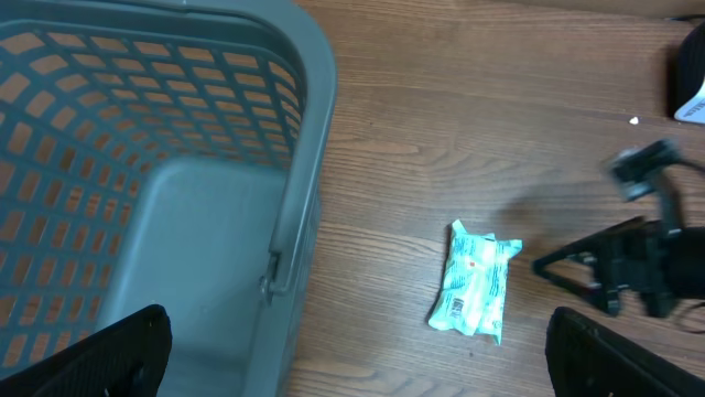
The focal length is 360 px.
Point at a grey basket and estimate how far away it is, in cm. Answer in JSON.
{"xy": [167, 95], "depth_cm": 31.8}
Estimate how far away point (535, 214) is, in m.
0.449
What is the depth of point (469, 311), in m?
0.400
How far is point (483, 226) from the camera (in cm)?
45.0
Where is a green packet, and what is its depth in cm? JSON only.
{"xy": [468, 310], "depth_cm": 40.1}
